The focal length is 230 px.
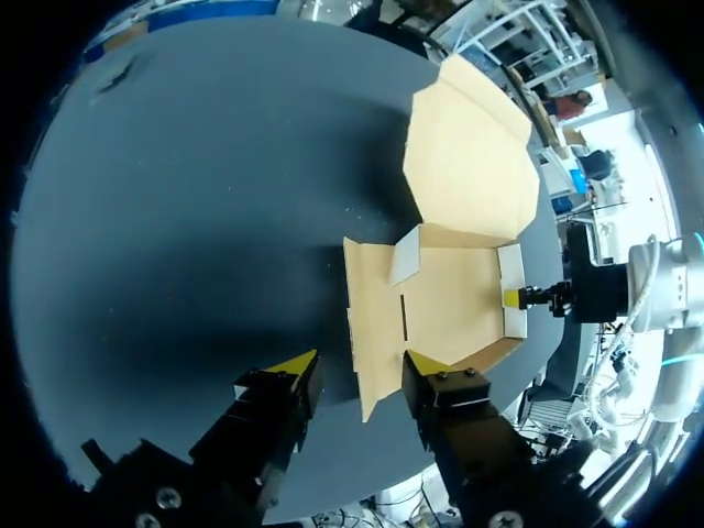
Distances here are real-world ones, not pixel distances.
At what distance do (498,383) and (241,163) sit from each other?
1.444 ft

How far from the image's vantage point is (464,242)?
245 millimetres

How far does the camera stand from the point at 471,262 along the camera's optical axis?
10.73 inches

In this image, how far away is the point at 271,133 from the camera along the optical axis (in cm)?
17.2

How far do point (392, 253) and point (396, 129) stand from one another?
0.521 ft

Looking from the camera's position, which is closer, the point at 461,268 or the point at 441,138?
the point at 441,138

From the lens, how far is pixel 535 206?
0.259 m

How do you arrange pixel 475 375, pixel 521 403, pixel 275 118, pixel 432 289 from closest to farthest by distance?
pixel 475 375 < pixel 275 118 < pixel 432 289 < pixel 521 403

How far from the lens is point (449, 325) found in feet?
0.802

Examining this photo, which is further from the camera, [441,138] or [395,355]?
[395,355]

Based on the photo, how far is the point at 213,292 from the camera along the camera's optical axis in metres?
0.143

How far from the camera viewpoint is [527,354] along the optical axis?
0.350 metres

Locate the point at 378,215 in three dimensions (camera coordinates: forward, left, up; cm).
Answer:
(21.4, -1.6, 5.4)

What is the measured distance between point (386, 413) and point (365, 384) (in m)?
0.059

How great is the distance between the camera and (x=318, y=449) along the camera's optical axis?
16.3 cm

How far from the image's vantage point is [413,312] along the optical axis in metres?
0.222

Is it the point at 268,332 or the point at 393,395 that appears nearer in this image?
the point at 268,332

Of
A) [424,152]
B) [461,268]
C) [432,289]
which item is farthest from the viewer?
[461,268]

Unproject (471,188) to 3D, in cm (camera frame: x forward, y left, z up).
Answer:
(18.6, -10.0, 7.7)

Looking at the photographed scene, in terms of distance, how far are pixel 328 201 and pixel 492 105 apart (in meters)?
0.190

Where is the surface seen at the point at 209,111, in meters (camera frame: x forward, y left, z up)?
(0.143, 0.146, 0.153)

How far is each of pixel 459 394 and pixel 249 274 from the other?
0.503 ft

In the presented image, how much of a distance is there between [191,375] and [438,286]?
24.8cm
